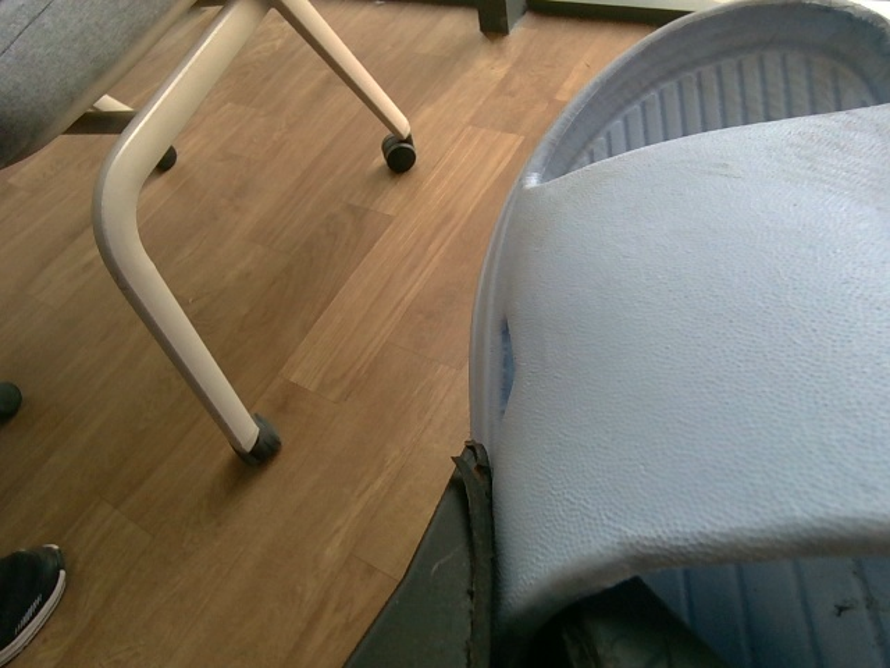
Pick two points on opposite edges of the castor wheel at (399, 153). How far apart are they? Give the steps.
True size ≈ 5.3 cm
Edge pixels: (399, 138), (399, 173)
Size in the image = 173 − 138 = 35 px
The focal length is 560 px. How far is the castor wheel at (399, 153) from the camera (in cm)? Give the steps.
Distance = focal length × true size / size in the image = 560 × 5.3 / 35 = 84.8 cm
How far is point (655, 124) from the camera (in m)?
0.13
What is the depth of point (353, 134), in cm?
93.5
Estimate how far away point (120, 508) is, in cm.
65.1
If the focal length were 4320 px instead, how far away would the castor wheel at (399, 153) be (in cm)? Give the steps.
Distance = focal length × true size / size in the image = 4320 × 5.3 / 35 = 654.2 cm
